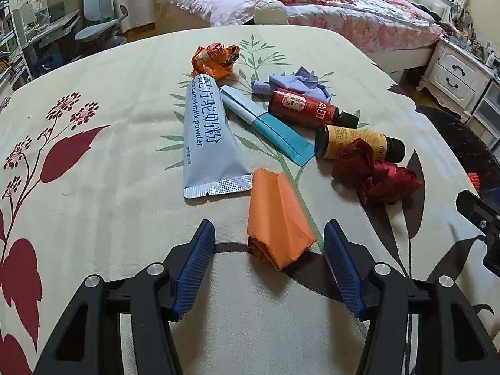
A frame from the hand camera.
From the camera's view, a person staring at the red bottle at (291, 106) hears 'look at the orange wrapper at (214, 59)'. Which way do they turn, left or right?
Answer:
left
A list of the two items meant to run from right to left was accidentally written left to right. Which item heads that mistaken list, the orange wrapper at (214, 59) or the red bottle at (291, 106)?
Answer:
the orange wrapper
